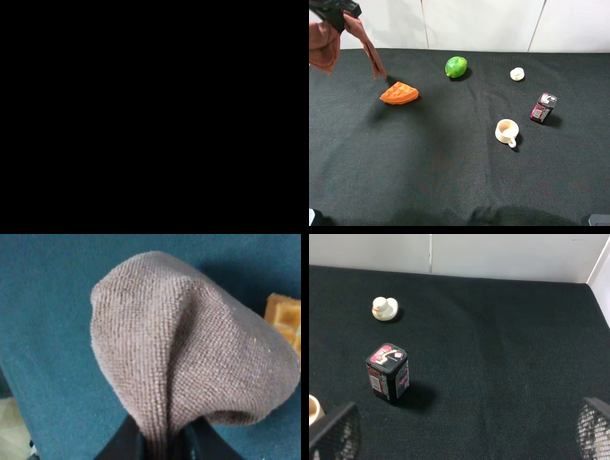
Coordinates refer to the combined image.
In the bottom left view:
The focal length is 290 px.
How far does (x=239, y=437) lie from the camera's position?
347 millimetres

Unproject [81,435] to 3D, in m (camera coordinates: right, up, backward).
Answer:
(-0.096, -0.125, -0.399)

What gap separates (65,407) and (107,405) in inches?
2.50

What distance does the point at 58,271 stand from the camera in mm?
367

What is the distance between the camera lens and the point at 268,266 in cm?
30.9

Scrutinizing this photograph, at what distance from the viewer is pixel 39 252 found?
0.37 meters

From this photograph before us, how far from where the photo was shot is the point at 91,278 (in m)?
0.36

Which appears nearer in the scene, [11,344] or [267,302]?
[267,302]

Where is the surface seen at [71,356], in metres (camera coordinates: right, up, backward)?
(-0.105, -0.015, -0.382)

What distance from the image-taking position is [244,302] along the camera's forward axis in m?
0.32

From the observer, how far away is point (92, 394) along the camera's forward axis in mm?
384

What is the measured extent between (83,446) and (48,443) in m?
0.05

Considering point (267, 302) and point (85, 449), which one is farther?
point (85, 449)

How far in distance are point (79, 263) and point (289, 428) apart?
0.32m

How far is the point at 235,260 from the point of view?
0.32 metres

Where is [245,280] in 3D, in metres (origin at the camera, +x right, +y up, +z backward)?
(0.105, 0.071, -0.317)

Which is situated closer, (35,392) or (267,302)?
(267,302)

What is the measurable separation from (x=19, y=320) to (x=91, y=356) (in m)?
0.11

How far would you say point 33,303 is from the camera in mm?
382

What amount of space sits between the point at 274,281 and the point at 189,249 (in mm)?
98

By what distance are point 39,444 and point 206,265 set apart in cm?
33.6
